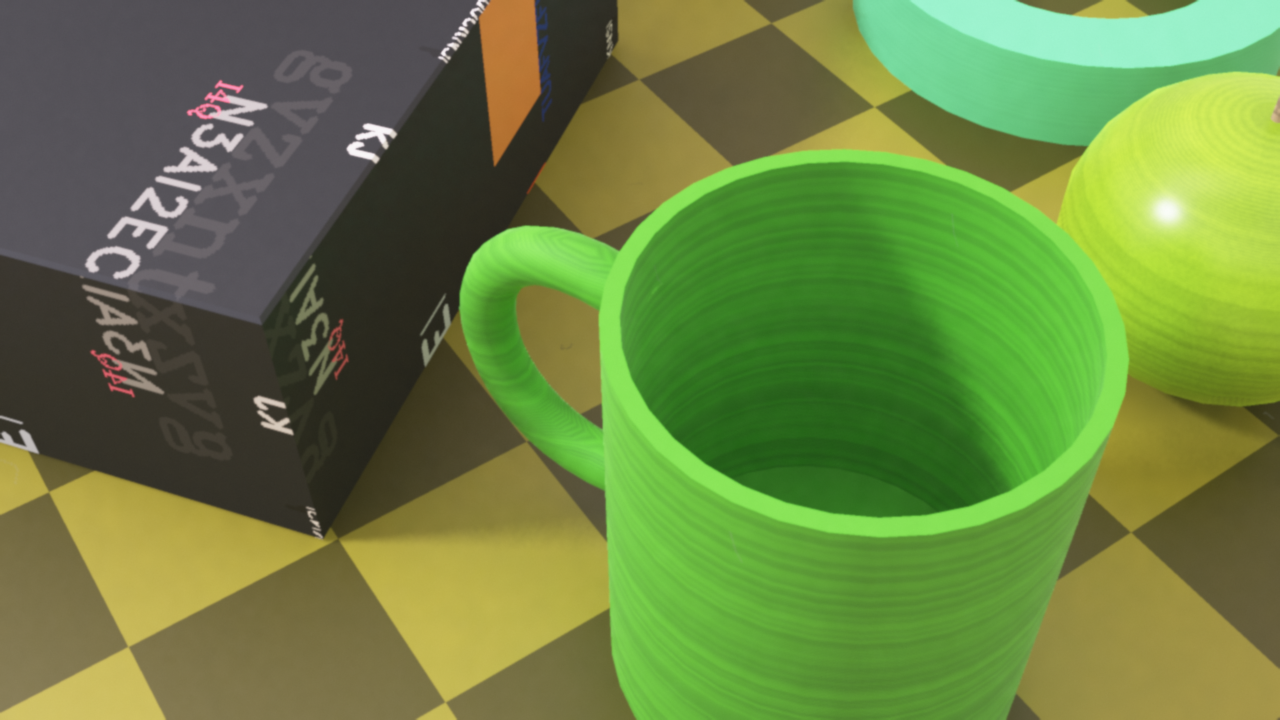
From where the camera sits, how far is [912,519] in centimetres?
19.4

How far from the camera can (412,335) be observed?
1.019ft

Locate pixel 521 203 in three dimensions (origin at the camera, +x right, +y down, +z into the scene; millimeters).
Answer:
(-28, -37, 356)

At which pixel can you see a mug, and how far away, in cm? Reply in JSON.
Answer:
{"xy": [829, 402], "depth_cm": 28.4}

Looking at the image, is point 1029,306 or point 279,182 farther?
point 279,182

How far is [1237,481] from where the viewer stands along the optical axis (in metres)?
0.302

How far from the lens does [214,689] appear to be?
27.2 centimetres

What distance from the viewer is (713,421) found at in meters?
0.281

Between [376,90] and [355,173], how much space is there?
0.024m

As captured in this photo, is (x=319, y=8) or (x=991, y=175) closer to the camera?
(x=319, y=8)

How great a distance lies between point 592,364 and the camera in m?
0.323

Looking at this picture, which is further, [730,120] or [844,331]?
[730,120]

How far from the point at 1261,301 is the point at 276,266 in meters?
0.175

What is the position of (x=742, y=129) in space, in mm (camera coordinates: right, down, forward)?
(26, -57, 375)

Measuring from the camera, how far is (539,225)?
0.352 m

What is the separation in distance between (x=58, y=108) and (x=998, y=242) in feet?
0.572

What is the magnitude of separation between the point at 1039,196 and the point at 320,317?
0.180m

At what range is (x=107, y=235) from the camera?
0.852 ft
